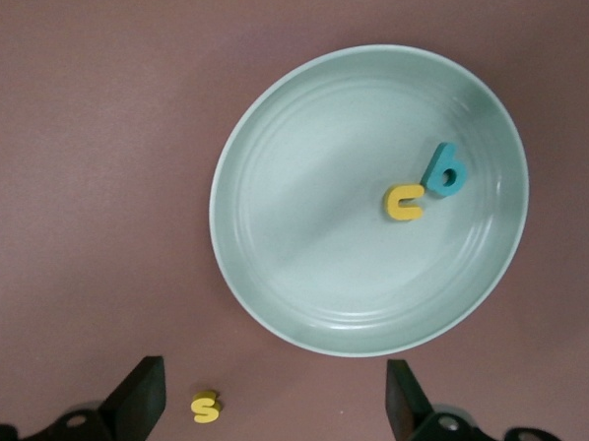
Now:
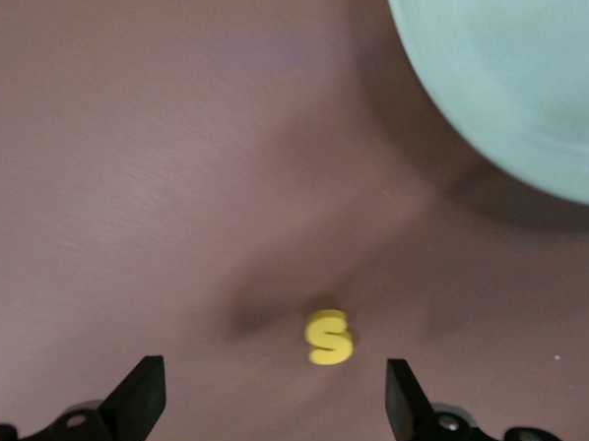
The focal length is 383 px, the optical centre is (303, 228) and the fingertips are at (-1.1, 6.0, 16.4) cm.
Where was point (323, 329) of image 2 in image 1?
[201, 404]
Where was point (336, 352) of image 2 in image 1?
[209, 416]
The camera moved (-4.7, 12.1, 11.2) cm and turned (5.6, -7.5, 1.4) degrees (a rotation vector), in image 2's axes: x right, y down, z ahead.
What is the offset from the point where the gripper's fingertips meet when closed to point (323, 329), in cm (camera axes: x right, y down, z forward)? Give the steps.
In image 1: (201, 404)
Lens distortion: small
Corrected for the turn = (201, 404) rotated by (-5.6, 7.5, -1.4) degrees = (254, 448)
Disparity in y = 448 − 329 = 119 px
Pixels from centre = 448 − 228 = 220 px
Depth = (focal length × move down − pixels from centre × move ahead) ÷ disparity = (383 × 12.1 − 220 × 11.2) ÷ 119 = (4634.3 − 2464) ÷ 119 = 2170.3 ÷ 119 = 18.2 cm
Right of the camera = (x − centre x) × depth ÷ focal length = (323 − 303) × 18.2 ÷ 383 = 1.0 cm
Down from the camera = (y − centre y) × depth ÷ focal length = (329 − 228) × 18.2 ÷ 383 = 4.8 cm
Offset = (right, down, depth) − fingertips = (1.0, 4.8, 18.2) − (-1.1, 6.0, 16.4) = (2.1, -1.2, 1.8) cm
Between the fingers? no
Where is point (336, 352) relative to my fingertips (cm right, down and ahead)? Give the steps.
In image 1: (209, 416)
Lens distortion: small
Corrected for the turn = (209, 416) rotated by (-5.6, 7.5, -1.4) degrees = (262, 462)
Disparity in y = 462 − 352 = 110 px
Pixels from centre = 462 − 228 = 234 px
Depth = (focal length × move down − pixels from centre × move ahead) ÷ disparity = (383 × 12.1 − 234 × 11.2) ÷ 110 = (4634.3 − 2620.8) ÷ 110 = 2013.5 ÷ 110 = 18.3 cm
Right of the camera = (x − centre x) × depth ÷ focal length = (336 − 303) × 18.3 ÷ 383 = 1.6 cm
Down from the camera = (y − centre y) × depth ÷ focal length = (352 − 228) × 18.3 ÷ 383 = 5.9 cm
Offset = (right, down, depth) − fingertips = (1.6, 5.9, 18.3) − (-1.1, 6.0, 16.4) = (2.7, -0.1, 1.9) cm
Between the fingers? no
